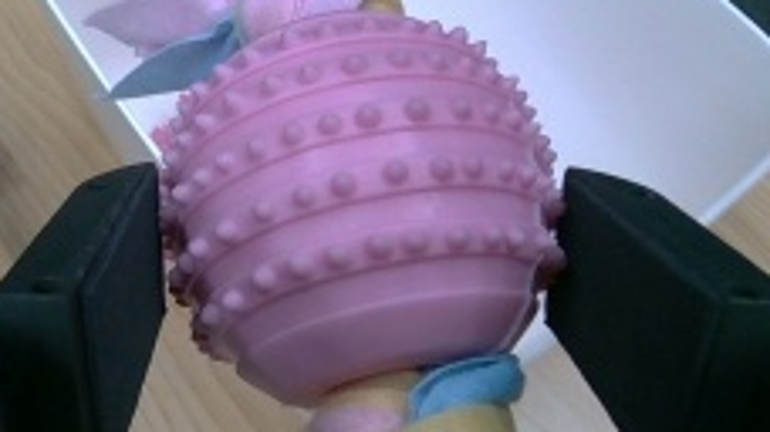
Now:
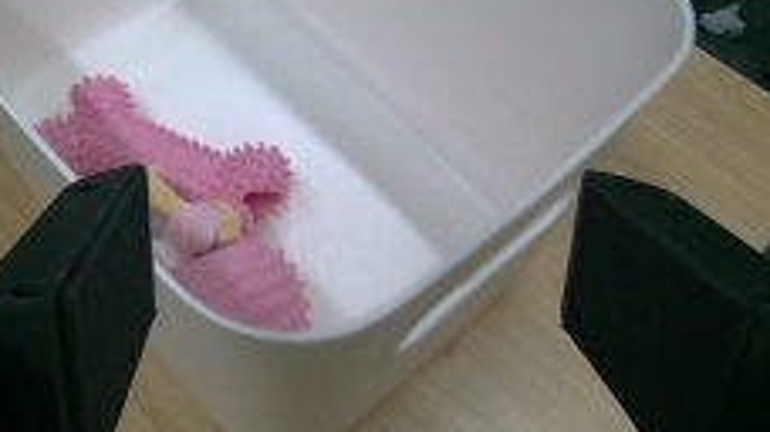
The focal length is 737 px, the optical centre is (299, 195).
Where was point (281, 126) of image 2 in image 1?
hidden
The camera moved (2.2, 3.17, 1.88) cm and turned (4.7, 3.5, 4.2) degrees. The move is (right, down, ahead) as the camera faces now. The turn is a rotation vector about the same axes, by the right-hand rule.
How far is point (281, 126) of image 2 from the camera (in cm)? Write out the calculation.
Match in image 1: hidden, so can't triangulate
Estimated depth ~ 36.3 cm
